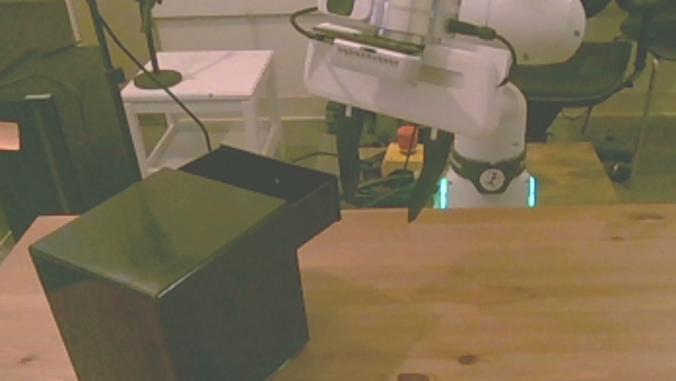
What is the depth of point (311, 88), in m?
0.752
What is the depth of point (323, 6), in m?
0.706
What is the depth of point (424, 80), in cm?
68.8
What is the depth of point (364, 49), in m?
0.714
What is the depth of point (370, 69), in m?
0.714
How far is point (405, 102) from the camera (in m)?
0.703
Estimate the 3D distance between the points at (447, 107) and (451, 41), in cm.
6.0
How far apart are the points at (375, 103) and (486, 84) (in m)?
0.113
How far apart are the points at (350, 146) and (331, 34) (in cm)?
10.8
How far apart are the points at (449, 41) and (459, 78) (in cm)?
4.5
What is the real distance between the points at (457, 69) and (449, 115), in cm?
4.1
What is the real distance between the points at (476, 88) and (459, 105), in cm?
2.3
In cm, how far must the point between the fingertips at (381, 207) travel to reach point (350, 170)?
4.9
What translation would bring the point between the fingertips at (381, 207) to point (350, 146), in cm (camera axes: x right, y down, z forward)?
-3.1, -5.9, -1.2
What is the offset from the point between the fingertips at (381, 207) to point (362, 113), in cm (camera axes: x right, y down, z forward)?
-1.9, -9.1, -1.5
